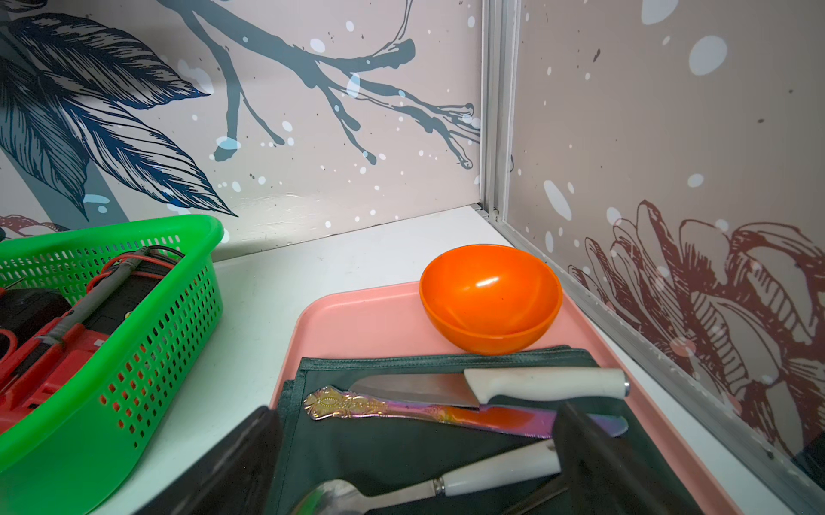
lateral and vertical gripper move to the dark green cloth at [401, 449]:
Left 9mm; down 106mm.
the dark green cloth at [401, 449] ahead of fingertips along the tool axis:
55mm.
